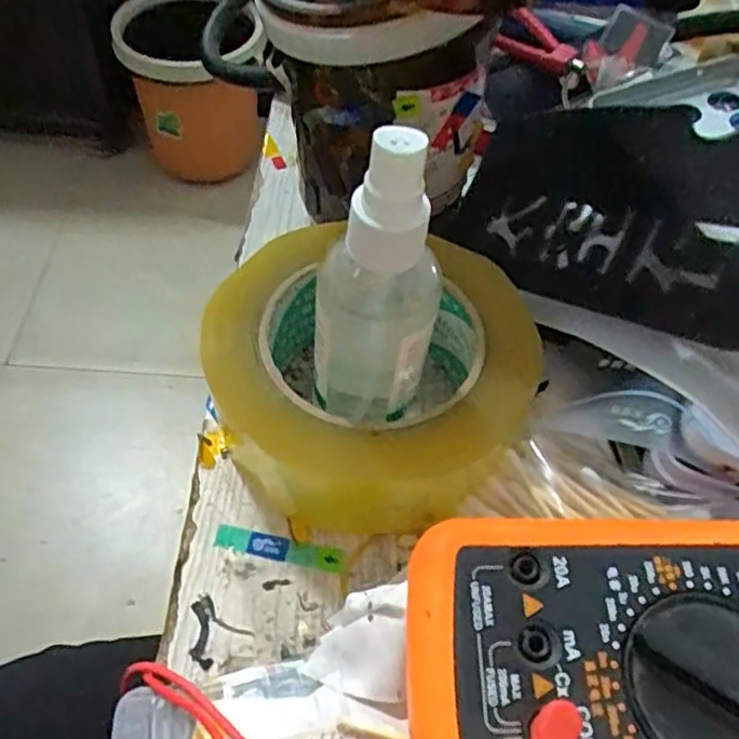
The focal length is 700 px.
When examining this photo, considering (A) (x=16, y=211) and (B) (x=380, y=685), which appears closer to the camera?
(B) (x=380, y=685)

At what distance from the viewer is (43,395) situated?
1092 mm

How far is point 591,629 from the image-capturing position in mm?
177

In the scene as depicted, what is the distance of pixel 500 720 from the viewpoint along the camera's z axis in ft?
0.542

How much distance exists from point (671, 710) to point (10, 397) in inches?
43.35

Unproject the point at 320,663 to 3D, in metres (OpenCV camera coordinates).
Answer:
(-0.016, 0.097, 0.231)

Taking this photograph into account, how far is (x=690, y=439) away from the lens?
0.235 metres

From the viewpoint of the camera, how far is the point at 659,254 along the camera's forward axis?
24.9 cm

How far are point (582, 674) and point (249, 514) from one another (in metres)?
0.138

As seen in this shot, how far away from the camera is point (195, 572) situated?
251mm

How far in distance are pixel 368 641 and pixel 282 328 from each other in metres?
0.127

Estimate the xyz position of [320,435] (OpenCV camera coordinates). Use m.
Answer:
(-0.016, 0.022, 0.233)

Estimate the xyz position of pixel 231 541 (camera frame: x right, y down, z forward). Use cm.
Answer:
(-5.1, 6.4, 25.9)

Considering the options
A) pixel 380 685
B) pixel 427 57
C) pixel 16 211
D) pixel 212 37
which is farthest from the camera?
pixel 16 211

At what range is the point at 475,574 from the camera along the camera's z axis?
183 millimetres

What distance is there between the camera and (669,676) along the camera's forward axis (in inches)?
6.77

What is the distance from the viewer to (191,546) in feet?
0.846

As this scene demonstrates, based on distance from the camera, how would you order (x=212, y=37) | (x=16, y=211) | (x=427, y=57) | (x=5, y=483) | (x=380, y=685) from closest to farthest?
(x=380, y=685) → (x=427, y=57) → (x=212, y=37) → (x=5, y=483) → (x=16, y=211)

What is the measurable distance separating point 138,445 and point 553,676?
3.297 feet

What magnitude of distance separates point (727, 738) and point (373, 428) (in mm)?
127

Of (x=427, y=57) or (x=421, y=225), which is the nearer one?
(x=421, y=225)

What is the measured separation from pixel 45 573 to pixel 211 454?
829 millimetres

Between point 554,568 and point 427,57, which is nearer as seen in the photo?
point 554,568
